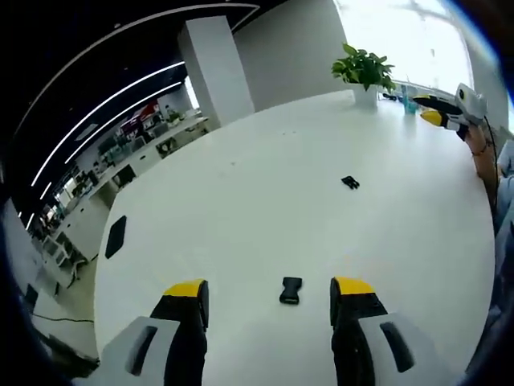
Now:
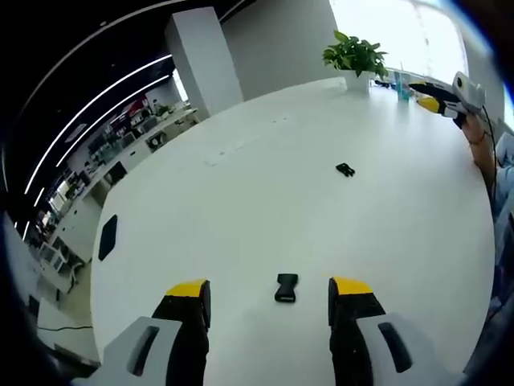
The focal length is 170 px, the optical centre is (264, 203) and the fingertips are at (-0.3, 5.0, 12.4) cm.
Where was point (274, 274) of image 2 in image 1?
[279, 277]
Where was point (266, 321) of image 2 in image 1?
[270, 322]
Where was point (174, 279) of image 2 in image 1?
[177, 279]
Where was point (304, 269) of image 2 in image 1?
[308, 274]
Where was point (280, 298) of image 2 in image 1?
[285, 300]
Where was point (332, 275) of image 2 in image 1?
[334, 276]
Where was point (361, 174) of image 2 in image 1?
[365, 187]
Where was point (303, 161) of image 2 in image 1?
[311, 173]
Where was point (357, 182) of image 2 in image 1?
[362, 195]
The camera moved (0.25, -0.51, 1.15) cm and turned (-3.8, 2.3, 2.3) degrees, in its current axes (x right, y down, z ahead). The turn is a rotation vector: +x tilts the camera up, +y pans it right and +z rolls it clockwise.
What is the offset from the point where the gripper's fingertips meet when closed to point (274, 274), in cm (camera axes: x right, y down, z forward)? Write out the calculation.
Match in image 1: (279, 277)
Lens distortion: too large to triangulate
Depth ≈ 16.4 cm
Right of the camera ≈ 1.0 cm
Down from the camera ≈ 7.2 cm
Offset = (right, down, depth) − fingertips = (1.0, 7.2, 16.4) − (-0.3, 5.0, 12.4) = (1.3, 2.2, 4.0) cm
Between the fingers? no
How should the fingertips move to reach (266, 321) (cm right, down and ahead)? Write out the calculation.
Match in image 1: (270, 322)
Lens distortion: significant, but it mostly cancels in the depth
Corrected for the turn = (270, 322) rotated by (3.8, -2.3, -2.3) degrees = (267, 306)
Parallax in y = 306 − 321 = -15 px
Pixels from centre = 306 − 203 = 103 px
Depth = (focal length × move down − pixels from centre × move ahead) / parallax = (170 × (-0.51) − 103 × 1.15) / (-15) = (-86.7 − 118.45) / (-15) = -205.15 / (-15) = 13.7 cm
Right of the camera ≈ 0.2 cm
Down from the camera ≈ 11.4 cm
Offset = (right, down, depth) − fingertips = (0.2, 11.4, 13.7) − (-0.3, 5.0, 12.4) = (0.5, 6.4, 1.3) cm
Between the fingers? no
